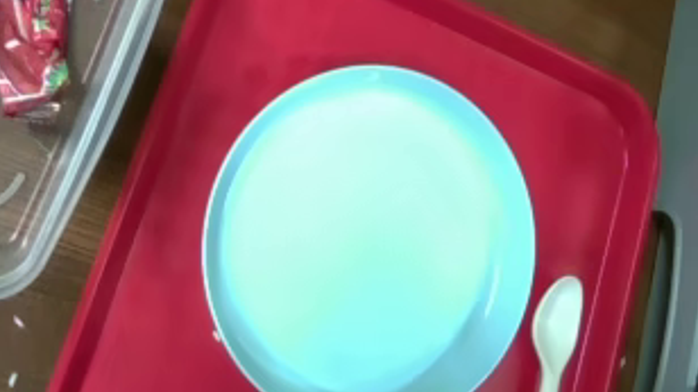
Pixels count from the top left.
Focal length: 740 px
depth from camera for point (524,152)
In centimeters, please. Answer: 44.0
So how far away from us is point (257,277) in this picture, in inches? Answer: 14.7
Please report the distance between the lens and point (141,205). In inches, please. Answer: 13.9
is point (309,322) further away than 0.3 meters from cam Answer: Yes.
